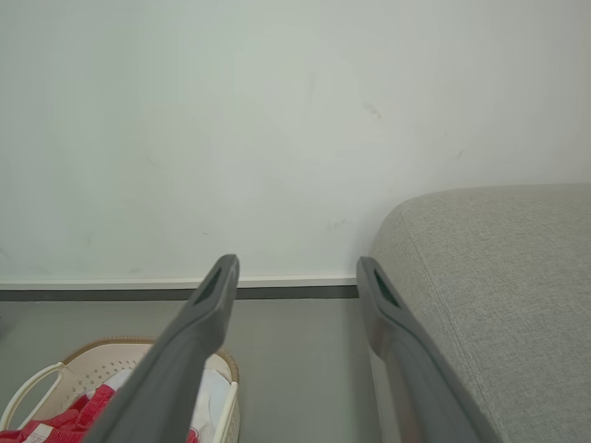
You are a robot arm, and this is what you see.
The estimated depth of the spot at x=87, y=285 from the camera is 30 in.
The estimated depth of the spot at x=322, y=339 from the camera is 25 in.
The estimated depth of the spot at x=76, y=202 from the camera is 26 in.
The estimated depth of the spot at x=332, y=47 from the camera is 19 in.
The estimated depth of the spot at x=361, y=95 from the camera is 20 in.
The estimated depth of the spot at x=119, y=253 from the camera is 28 in.
